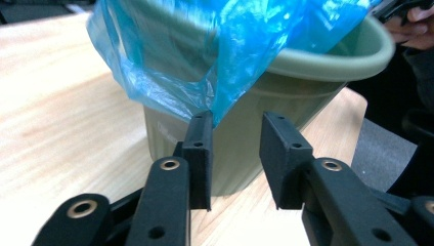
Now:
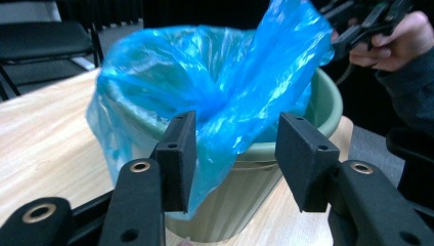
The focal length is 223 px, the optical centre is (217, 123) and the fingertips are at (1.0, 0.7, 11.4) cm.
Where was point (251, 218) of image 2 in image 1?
[255, 178]
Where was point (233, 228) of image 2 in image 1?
[235, 185]
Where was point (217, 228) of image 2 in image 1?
[218, 182]
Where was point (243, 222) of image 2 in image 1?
[246, 180]
